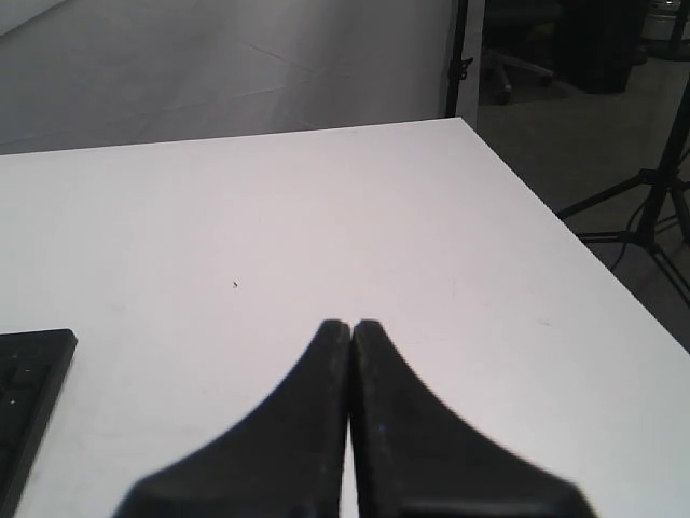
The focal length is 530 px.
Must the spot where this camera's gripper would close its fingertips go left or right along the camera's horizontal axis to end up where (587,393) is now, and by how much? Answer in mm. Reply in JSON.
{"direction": "right", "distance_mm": 146}

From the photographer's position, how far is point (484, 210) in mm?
510

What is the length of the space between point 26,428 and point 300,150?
41.7 centimetres

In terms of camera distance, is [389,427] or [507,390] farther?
[507,390]

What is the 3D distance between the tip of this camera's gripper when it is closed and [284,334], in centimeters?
25.7

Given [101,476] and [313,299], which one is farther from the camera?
[313,299]

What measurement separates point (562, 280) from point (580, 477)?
0.173m

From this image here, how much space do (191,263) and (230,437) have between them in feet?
1.275

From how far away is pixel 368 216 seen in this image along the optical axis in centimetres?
50.2

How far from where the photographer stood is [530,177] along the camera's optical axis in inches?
92.75

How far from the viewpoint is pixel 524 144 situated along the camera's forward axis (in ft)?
8.720

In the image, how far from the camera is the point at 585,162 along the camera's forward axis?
2.483 metres

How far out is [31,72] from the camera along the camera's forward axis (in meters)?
0.995

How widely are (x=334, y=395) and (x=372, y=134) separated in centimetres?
60.9

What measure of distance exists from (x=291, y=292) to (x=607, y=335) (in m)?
0.226

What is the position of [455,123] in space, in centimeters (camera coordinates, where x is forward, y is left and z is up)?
(70.1, -14.7, 15.0)

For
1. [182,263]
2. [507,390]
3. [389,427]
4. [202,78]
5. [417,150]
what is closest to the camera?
[389,427]

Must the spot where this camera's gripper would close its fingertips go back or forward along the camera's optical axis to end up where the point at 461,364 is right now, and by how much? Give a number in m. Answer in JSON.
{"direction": "forward", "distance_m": 0.226}

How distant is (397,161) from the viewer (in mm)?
603

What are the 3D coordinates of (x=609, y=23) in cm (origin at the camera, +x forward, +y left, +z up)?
(318.1, -157.5, 127.3)

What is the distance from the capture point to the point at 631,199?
6.968ft

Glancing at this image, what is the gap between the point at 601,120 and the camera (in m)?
2.923

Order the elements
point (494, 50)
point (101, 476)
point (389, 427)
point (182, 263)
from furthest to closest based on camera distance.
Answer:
1. point (494, 50)
2. point (182, 263)
3. point (101, 476)
4. point (389, 427)

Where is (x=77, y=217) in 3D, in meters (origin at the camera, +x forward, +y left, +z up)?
(0.504, 0.251, 0.019)

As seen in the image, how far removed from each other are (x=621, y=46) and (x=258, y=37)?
3.005 m

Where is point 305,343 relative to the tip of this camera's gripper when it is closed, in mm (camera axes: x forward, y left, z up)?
(243, 28, -39)

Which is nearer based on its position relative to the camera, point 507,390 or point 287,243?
point 507,390
